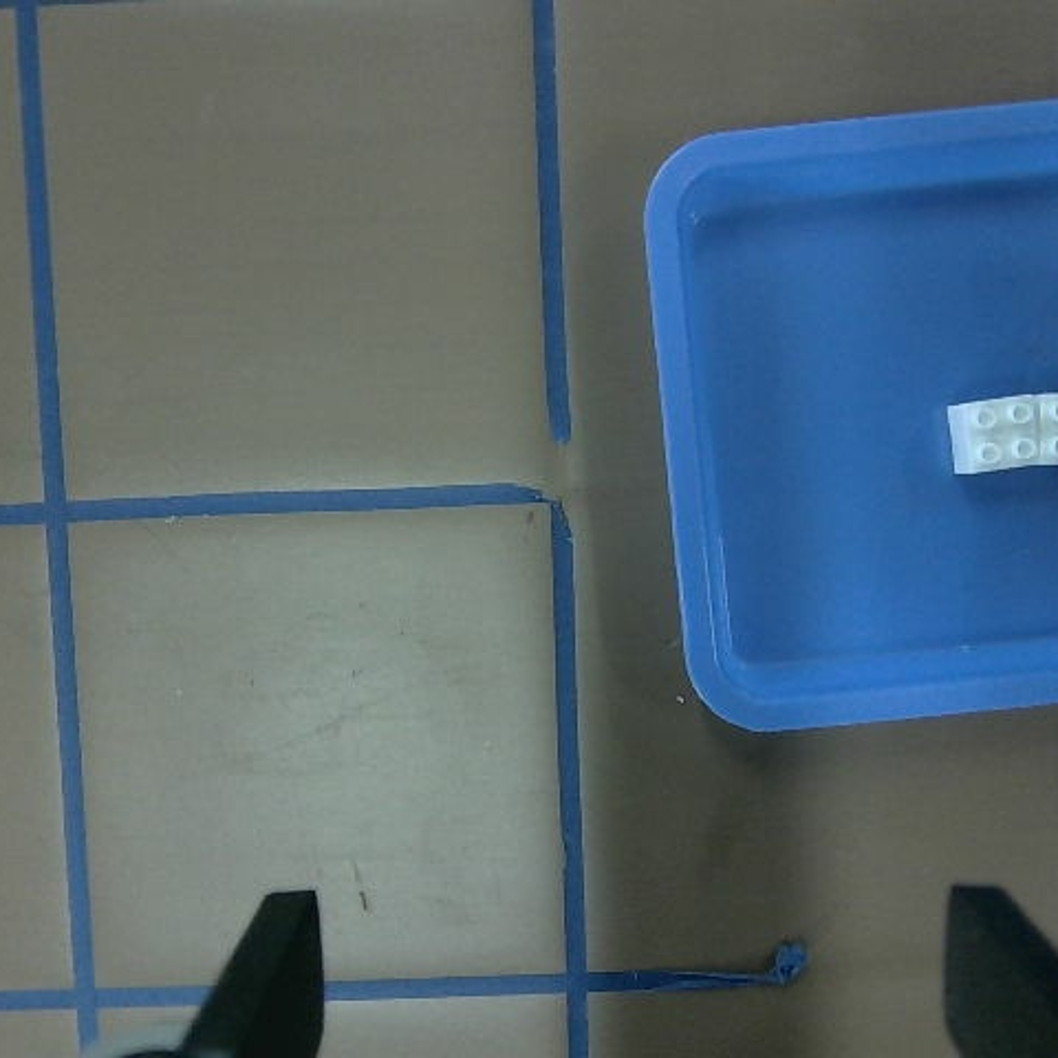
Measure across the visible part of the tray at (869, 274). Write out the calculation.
Real size ~ 26.3 cm
Edge pixels: (947, 113), (1002, 705)
Size in pixels = sqrt((1002 - 947)**2 + (705 - 113)**2) = 595 px
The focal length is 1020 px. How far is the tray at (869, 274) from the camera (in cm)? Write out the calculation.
Distance = focal length * real size / size in pixels = 1020 * 26.3 / 595 = 45.1 cm
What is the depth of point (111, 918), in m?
0.501
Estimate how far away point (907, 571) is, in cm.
48.8
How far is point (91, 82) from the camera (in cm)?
47.8
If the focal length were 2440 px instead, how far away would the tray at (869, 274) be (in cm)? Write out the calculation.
Distance = focal length * real size / size in pixels = 2440 * 26.3 / 595 = 107.9 cm
